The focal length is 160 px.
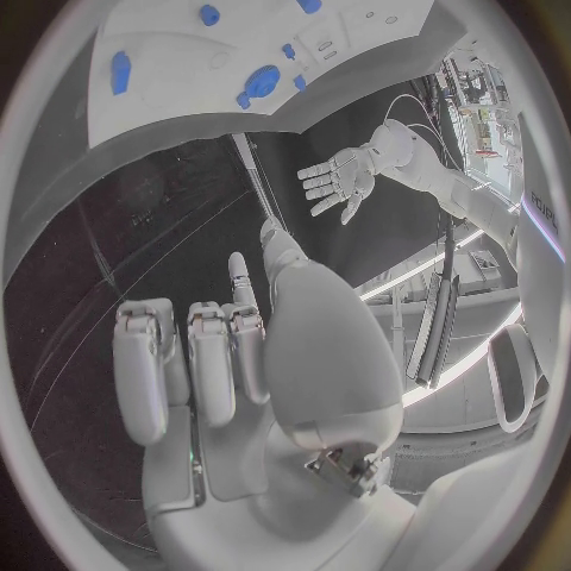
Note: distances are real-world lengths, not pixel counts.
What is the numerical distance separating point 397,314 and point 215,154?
9.267ft

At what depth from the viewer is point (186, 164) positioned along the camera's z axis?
1.866 feet

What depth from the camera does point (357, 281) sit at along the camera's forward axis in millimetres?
1266

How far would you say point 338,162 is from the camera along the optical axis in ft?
1.13

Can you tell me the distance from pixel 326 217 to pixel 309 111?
2.254 feet

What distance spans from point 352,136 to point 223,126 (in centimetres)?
87.7

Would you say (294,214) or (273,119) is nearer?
(273,119)

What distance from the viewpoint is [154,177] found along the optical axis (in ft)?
1.57

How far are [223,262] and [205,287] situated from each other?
130mm

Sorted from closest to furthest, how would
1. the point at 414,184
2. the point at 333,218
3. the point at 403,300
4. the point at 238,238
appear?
the point at 414,184, the point at 238,238, the point at 333,218, the point at 403,300

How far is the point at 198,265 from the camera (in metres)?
0.66

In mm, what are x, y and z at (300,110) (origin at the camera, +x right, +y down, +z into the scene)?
(61, -423, 371)

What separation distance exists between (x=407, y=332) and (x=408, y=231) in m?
1.95

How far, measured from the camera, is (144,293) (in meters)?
0.50

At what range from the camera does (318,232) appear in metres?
1.11

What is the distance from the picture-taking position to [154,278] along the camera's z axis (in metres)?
0.53

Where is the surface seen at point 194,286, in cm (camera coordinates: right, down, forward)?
(-37.8, 0.2, 65.0)

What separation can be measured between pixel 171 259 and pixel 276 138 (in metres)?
0.83

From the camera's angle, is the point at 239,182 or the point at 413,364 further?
the point at 239,182

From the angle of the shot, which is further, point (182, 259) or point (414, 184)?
point (182, 259)

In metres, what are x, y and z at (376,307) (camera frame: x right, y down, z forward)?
(1.937, 0.354, 2.879)

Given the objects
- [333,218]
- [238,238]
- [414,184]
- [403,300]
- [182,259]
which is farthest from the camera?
[403,300]

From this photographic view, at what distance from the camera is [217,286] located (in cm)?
72.4
